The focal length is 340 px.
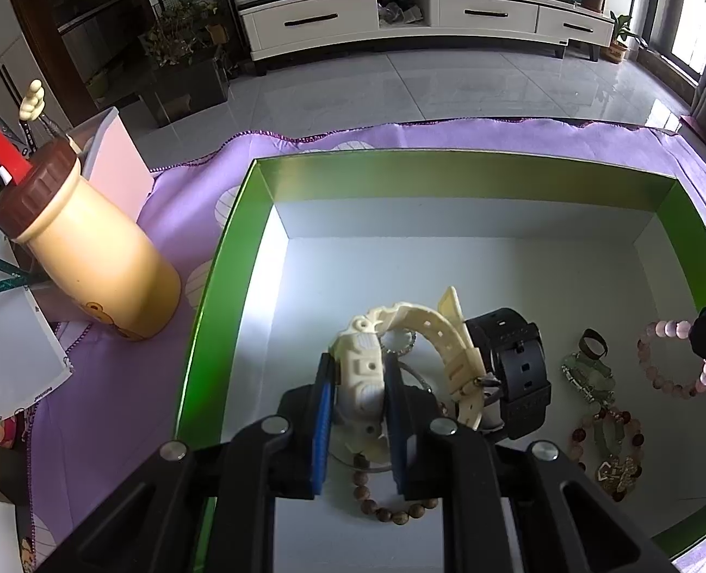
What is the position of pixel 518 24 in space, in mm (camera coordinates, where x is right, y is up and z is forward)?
(836, 1320, 1138)

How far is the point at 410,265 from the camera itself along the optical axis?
0.683 feet

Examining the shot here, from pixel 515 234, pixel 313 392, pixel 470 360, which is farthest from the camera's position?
pixel 515 234

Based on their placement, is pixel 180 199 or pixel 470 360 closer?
pixel 470 360

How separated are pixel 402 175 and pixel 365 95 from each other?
118.5 centimetres

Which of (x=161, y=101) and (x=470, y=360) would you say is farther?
(x=161, y=101)

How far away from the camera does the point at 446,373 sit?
0.138 meters

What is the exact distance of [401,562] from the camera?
123 mm

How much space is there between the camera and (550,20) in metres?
1.089

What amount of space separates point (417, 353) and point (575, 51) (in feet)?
7.553

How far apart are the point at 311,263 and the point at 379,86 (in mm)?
1245

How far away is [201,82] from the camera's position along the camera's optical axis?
114.6 centimetres

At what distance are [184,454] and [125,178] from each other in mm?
282

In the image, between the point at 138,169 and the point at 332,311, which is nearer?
the point at 332,311

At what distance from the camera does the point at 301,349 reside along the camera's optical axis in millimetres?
189

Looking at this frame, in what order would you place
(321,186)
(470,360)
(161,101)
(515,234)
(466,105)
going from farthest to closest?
1. (161,101)
2. (466,105)
3. (515,234)
4. (321,186)
5. (470,360)

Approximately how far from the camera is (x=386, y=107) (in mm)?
1085

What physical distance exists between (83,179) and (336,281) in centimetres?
16.9

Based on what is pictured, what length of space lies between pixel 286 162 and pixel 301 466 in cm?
14.9

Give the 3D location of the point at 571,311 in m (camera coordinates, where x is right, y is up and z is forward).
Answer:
(0.138, -0.017, 0.178)

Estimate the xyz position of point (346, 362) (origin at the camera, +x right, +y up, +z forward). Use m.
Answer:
(-0.002, -0.025, 0.108)

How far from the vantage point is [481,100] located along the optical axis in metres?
1.075

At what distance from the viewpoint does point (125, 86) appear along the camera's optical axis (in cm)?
181.4
